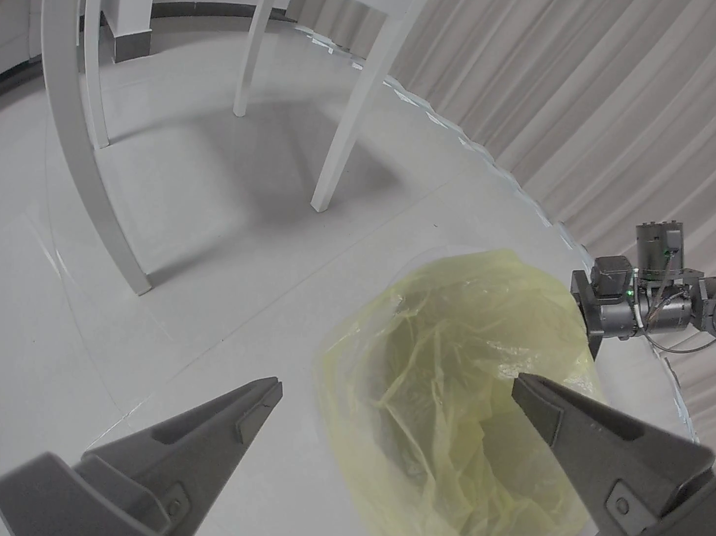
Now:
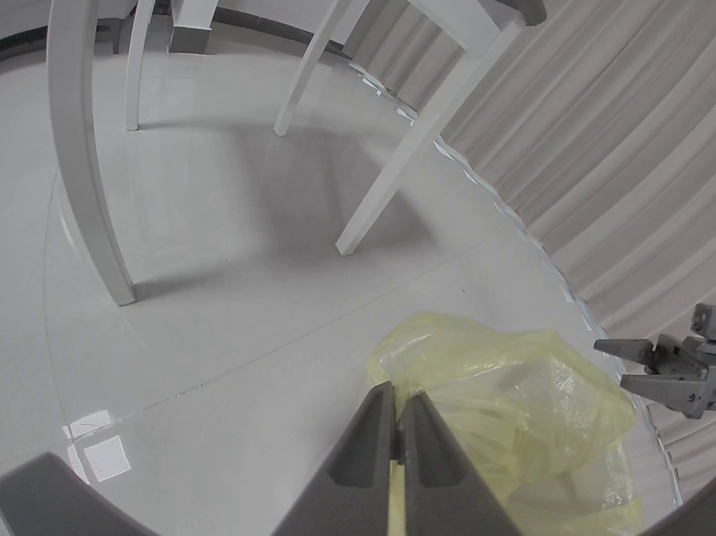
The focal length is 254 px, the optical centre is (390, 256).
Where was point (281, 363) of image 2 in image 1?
[283, 309]
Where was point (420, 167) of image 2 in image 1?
[381, 118]
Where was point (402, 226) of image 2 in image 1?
[371, 176]
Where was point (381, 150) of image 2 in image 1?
[340, 108]
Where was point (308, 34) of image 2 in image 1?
[249, 8]
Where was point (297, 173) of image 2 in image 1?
[264, 148]
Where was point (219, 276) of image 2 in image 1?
[216, 251]
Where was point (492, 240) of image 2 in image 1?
[461, 176]
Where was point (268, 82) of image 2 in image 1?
[217, 66]
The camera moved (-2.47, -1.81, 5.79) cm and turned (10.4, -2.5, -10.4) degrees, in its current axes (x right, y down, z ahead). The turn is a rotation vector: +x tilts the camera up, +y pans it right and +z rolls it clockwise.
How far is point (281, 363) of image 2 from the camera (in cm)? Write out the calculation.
In image 1: (283, 309)
Lens distortion: too large to triangulate
Estimated depth ≈ 28.0 cm
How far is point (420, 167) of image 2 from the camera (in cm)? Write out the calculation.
In image 1: (381, 118)
Lens distortion: too large to triangulate
Estimated depth ≈ 93.1 cm
